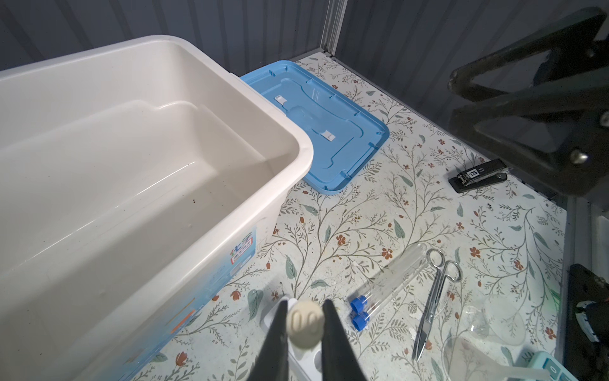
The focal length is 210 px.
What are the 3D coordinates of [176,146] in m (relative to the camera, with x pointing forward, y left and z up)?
(0.320, 0.193, 0.061)

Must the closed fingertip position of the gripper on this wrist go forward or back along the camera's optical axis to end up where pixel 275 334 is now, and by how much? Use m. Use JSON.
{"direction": "back", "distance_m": 0.024}

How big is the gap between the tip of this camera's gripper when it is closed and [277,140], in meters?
0.155

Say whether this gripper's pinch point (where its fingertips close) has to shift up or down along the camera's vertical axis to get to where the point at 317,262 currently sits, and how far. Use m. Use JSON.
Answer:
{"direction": "down", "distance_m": 0.048}

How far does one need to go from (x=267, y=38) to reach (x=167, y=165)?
1.301 ft

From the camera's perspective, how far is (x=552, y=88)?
0.355ft

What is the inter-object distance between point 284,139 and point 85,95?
208 millimetres

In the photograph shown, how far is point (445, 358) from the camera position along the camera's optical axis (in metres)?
0.275

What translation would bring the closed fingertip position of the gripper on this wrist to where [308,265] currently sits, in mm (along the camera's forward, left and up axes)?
(215, -6, -50)

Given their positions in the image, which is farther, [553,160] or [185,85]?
[185,85]

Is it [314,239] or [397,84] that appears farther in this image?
[397,84]

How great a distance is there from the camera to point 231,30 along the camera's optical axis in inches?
17.84

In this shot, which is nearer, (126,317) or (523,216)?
(126,317)

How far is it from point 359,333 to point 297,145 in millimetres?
238

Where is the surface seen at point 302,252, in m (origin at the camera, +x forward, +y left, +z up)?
(0.317, 0.003, -0.086)

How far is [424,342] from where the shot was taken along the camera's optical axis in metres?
0.276

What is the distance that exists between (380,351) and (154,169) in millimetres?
387

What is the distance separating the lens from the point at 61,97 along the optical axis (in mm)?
204

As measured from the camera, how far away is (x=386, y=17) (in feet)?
1.847

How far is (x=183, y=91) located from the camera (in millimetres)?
276

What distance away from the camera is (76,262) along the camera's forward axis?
25.9 centimetres

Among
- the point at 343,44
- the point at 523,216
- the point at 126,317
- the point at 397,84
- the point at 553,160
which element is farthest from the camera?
the point at 343,44

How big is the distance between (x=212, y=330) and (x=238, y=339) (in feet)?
0.104

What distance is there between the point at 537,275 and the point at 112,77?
0.658 m

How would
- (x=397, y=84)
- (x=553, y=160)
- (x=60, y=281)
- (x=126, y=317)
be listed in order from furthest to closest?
(x=397, y=84)
(x=60, y=281)
(x=553, y=160)
(x=126, y=317)

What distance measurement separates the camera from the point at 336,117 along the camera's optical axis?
48.4 cm

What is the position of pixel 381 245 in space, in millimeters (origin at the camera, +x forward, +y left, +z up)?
(343, -123, -83)
